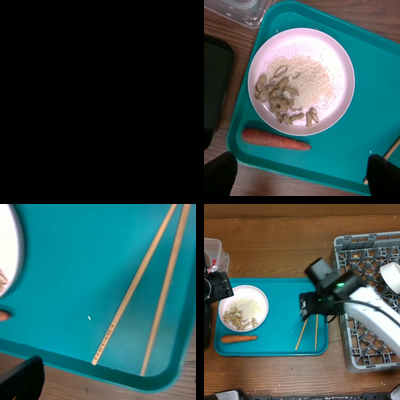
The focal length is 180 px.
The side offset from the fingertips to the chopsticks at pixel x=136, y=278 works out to 20 mm to the right.
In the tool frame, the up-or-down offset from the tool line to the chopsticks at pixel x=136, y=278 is 8 mm up.
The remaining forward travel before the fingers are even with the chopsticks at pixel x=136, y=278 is 133 mm.
